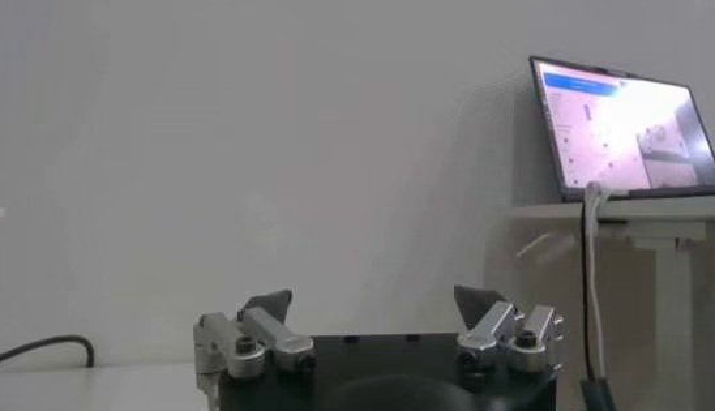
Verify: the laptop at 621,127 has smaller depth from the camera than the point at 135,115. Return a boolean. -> False
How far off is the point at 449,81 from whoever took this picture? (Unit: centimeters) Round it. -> 71 centimeters.
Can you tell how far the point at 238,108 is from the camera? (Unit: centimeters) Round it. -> 61 centimeters.
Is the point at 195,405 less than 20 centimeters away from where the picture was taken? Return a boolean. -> False
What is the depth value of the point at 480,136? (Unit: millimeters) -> 725 millimeters.
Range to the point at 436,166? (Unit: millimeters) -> 699 millimeters.
